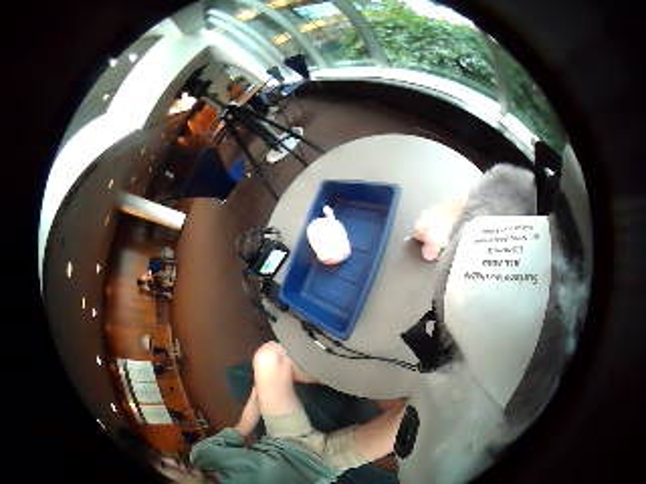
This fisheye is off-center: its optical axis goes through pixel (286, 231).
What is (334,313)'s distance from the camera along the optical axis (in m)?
0.41

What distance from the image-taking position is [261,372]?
1.361ft

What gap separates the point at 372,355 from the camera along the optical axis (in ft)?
1.01

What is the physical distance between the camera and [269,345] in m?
0.50

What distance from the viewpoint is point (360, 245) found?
1.422 ft

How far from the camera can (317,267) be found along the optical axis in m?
0.50

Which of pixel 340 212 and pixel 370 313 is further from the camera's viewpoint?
pixel 340 212

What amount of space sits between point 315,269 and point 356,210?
9.04 inches

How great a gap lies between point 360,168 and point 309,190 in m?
0.22

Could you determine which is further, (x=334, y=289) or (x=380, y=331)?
(x=334, y=289)

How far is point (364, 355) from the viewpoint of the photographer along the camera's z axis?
0.32 m

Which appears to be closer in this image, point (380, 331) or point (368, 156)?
point (380, 331)

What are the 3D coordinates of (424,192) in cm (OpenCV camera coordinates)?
(38.5, -10.9, 33.7)

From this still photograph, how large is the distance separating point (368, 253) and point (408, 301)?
17.1 centimetres

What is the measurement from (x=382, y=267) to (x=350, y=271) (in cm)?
9.3

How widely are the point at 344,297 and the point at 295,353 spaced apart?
26.5 centimetres

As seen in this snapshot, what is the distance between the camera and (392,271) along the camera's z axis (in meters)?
0.35

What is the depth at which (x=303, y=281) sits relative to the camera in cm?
49.3

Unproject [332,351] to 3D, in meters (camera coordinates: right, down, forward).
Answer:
(0.130, 0.350, 0.370)

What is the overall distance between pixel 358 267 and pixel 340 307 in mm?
128

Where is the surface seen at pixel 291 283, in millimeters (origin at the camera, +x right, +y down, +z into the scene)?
(15, 158, 462)
